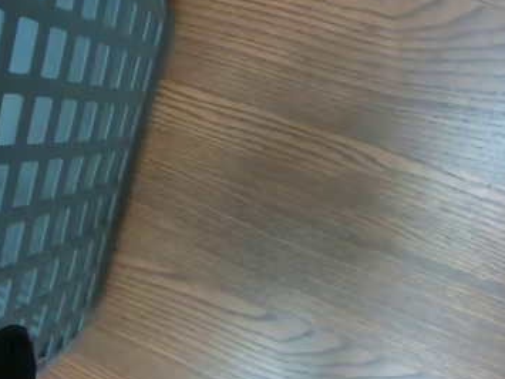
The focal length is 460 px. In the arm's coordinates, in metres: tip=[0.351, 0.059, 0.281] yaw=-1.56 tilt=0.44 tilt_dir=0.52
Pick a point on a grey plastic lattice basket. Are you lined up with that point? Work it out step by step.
Grey plastic lattice basket: pixel (12, 22)
Going straight down, the gripper lands at: (346, 204)
Offset right in the image ≈ -0.137 m
Offset up in the image ≈ 0.098 m
Image right, in the arm's axes = (cos(yaw), sin(yaw)) = (cos(-1.56), sin(-1.56)) = (0.011, -1.000)
Image up, in the arm's axes = (-sin(yaw), cos(yaw)) = (1.000, 0.011)
Move = offset right × image right + offset up × image up = -0.137 × (0.011, -1.000) + 0.098 × (1.000, 0.011) = (0.096, 0.138) m
Target = tip + move = (0.351, 0.059) + (0.096, 0.138) = (0.447, 0.197) m
Length of the move = √(0.096² + 0.138²) = 0.168 m
Lined up (within 0.02 m)? 0.168 ≥ 0.02, so no
